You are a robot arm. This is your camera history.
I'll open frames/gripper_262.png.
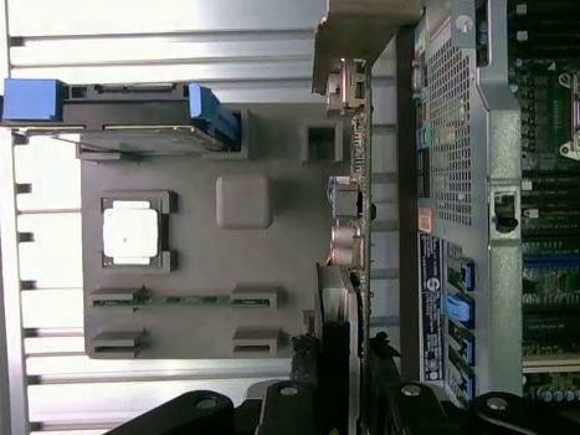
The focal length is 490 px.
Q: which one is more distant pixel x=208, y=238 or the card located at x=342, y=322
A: Pixel x=208, y=238.
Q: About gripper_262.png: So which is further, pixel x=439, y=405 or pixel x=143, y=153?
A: Pixel x=143, y=153.
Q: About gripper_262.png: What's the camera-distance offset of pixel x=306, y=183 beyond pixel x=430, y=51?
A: About 69 millimetres.
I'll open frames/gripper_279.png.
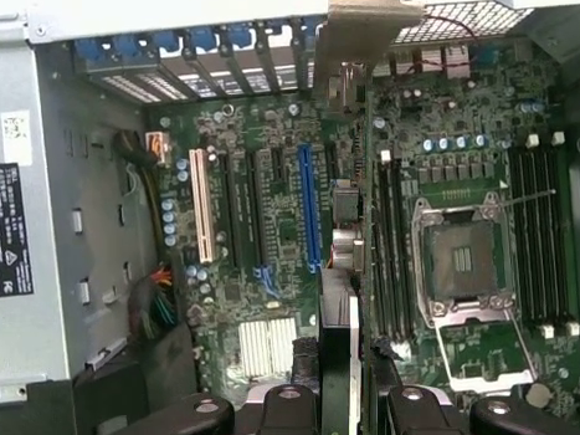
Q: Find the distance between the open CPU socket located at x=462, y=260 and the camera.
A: About 377 millimetres.
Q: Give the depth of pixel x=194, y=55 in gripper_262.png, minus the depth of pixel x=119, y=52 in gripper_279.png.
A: 137 millimetres.
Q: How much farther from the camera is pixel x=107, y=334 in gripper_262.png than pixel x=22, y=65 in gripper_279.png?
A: 160 millimetres.
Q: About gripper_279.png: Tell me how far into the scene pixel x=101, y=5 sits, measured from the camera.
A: About 233 millimetres.
